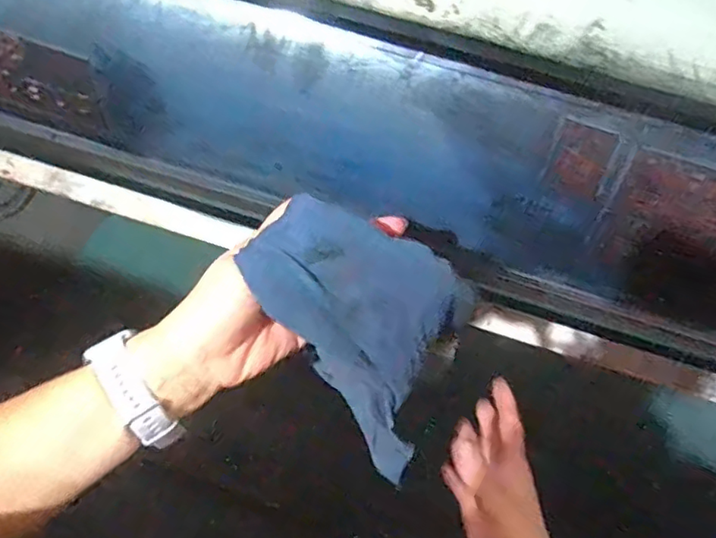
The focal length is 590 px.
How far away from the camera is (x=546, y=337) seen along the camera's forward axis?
108.3 cm

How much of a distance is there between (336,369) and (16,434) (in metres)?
0.183

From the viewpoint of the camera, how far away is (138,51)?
1.574 feet

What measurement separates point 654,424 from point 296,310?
1055mm

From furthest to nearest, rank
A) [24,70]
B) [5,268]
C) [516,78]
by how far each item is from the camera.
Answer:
[5,268], [24,70], [516,78]

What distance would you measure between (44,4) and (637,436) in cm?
118.1

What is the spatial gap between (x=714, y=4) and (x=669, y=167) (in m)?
0.138

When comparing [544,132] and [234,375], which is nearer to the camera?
[234,375]

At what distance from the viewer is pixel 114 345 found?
34.9 cm

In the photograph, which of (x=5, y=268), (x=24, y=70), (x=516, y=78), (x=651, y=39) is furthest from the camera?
(x=5, y=268)

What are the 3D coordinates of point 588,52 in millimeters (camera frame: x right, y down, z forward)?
(129, -120, 334)

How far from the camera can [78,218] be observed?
1636 mm

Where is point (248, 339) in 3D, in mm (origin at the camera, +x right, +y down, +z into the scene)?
(-67, 43, 358)

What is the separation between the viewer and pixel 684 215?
0.424 metres

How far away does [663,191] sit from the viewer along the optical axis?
1.377ft

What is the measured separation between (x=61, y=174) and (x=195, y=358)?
1039mm

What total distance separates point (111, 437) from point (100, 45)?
32.1 centimetres

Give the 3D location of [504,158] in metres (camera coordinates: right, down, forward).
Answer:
(0.110, -0.082, 0.446)

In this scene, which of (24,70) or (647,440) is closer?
(24,70)

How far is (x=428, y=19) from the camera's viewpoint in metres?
0.346

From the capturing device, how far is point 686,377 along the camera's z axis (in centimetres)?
110.2

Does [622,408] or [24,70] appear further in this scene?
[622,408]

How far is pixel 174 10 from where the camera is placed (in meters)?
0.442
